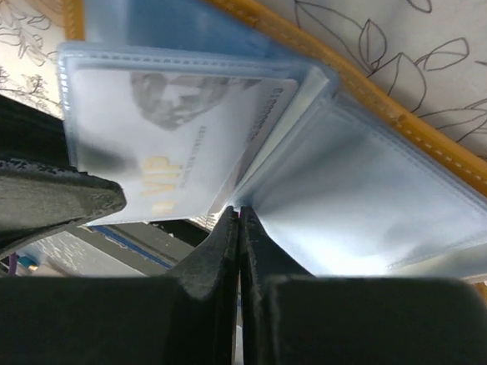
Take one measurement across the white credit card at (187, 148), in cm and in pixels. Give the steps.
Actual size ≈ 5.4 cm
Endpoints: (75, 145), (258, 150)
Size in pixels = √((258 − 75)² + (150 − 145)²) = 183 px
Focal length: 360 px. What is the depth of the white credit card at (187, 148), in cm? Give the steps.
Distance from the camera = focal length × actual size ÷ size in pixels = 360 × 5.4 ÷ 183 = 10.6 cm
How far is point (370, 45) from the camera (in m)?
0.085
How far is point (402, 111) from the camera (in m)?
0.090
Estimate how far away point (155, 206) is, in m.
0.135
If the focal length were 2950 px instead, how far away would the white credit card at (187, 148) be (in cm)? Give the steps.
Distance from the camera = focal length × actual size ÷ size in pixels = 2950 × 5.4 ÷ 183 = 87.0 cm
